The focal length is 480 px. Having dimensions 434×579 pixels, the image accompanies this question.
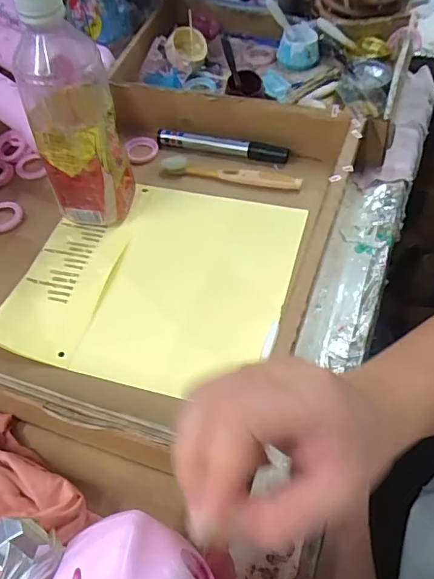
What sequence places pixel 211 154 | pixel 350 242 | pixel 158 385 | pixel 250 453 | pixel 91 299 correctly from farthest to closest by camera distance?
pixel 211 154 > pixel 350 242 > pixel 91 299 > pixel 158 385 > pixel 250 453

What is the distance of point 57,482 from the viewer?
288 mm

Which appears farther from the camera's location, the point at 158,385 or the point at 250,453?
the point at 158,385

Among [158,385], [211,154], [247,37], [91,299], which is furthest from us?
[247,37]

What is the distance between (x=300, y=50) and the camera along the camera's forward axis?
1.880ft

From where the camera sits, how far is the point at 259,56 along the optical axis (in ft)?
2.017

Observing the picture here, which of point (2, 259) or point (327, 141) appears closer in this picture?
point (2, 259)

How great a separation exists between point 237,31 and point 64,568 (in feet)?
2.051

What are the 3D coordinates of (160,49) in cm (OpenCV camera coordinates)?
(-6.3, -25.8, 55.6)

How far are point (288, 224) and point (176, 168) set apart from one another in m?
0.127

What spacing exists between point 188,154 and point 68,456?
1.039ft

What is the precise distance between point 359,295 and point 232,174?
17.3 cm

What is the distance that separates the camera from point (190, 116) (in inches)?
20.15

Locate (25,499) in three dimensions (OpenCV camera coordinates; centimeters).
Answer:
(-12.0, 13.1, 28.5)

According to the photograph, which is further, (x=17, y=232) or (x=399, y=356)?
(x=17, y=232)

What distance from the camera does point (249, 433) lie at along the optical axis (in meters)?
0.169

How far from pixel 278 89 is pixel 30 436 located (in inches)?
16.93

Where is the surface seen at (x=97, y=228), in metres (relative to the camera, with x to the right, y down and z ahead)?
(-0.110, -0.054, 0.447)

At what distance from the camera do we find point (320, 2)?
0.584m

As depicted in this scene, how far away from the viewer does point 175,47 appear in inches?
22.70

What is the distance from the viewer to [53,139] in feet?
1.253

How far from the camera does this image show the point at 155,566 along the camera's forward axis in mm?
158

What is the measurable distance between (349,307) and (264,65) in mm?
347
